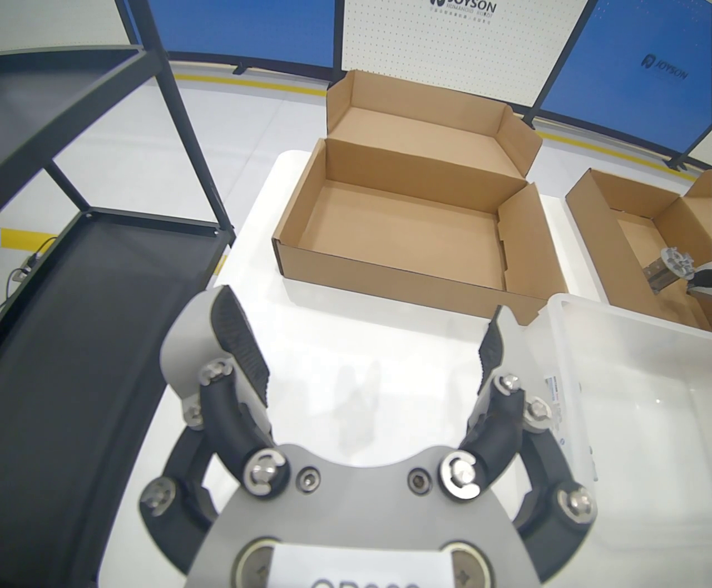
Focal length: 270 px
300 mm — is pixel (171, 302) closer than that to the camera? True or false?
False.
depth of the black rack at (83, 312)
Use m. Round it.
0.39 m.
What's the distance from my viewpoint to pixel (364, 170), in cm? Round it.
41 cm.
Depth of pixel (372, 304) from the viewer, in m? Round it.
0.32 m.
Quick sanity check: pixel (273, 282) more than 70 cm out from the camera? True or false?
False.
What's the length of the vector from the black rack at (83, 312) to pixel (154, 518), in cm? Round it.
50 cm.
